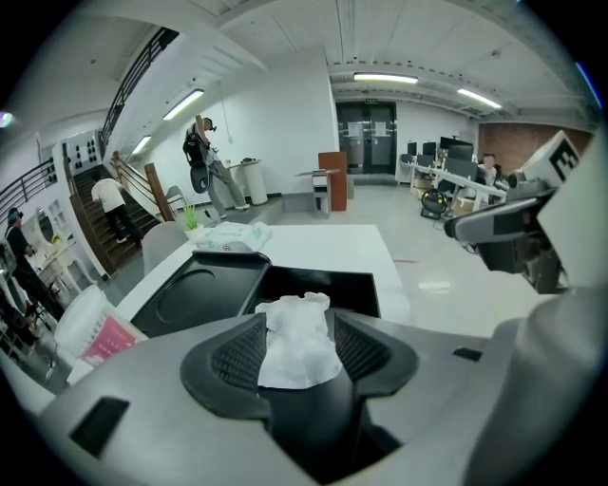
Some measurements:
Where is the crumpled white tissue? It is between the dark jaws of the gripper.
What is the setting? It is an indoor office or workspace with white walls and a staircase.
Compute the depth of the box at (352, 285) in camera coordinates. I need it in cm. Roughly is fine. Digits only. 16
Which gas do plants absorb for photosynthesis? Carbon dioxide
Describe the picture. A fisheye view shows a dark gripper holding a crumpled white tissue near a white table, with several people and a staircase in the room behind.
